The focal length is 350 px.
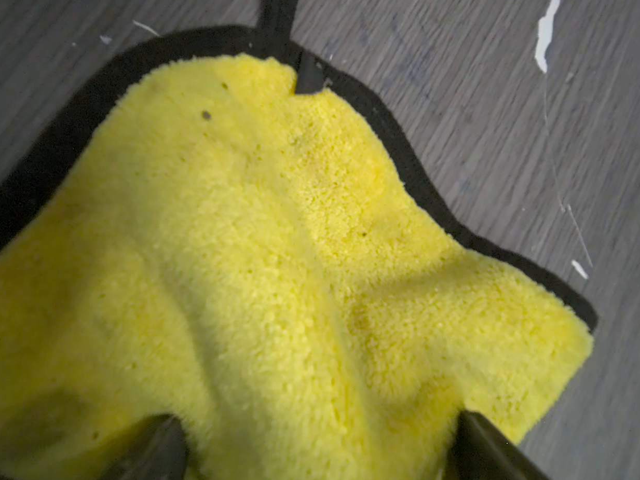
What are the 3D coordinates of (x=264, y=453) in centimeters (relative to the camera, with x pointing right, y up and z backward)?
(-1.2, -4.5, -7.9)

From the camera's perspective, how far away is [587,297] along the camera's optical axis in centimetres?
13.2

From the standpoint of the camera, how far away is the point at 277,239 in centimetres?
9.4

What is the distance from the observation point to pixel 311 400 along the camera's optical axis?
0.081 m

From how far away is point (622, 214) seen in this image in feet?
0.458

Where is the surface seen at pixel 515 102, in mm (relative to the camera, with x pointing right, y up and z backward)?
(75, 50, -135)

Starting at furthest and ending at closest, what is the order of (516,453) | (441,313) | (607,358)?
1. (607,358)
2. (441,313)
3. (516,453)

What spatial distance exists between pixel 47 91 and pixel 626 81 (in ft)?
0.708

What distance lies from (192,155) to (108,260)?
0.113 feet

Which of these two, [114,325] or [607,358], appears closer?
[114,325]

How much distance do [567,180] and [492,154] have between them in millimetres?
33

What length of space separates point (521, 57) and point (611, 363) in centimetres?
11.5

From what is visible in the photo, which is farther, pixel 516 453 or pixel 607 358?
pixel 607 358

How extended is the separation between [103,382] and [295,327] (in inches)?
1.97

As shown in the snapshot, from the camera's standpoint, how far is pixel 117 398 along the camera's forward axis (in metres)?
0.086

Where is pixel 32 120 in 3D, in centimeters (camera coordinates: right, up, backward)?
(-8.5, 3.3, -10.2)

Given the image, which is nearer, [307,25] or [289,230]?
[289,230]

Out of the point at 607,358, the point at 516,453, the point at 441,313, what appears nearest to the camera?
the point at 516,453

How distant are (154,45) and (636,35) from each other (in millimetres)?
195

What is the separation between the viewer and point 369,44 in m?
0.126

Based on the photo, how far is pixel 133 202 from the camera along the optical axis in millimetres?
94

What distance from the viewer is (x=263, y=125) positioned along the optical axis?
0.110 m

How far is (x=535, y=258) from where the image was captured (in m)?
0.130
